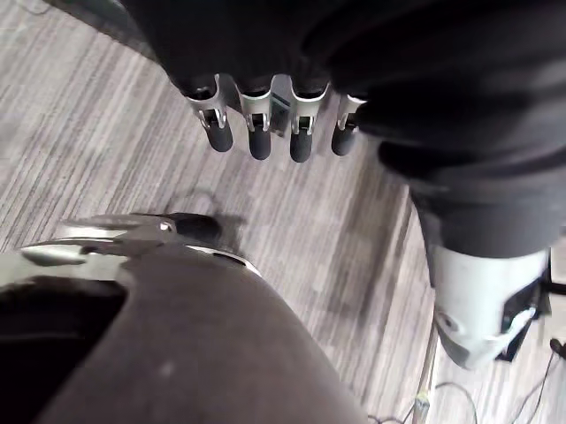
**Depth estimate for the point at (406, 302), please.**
848 mm

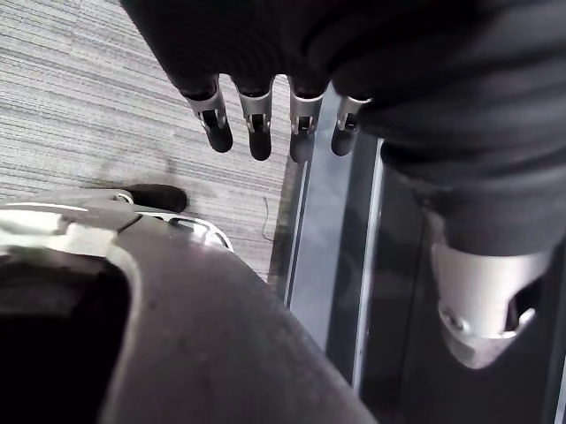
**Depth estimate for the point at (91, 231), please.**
130 mm

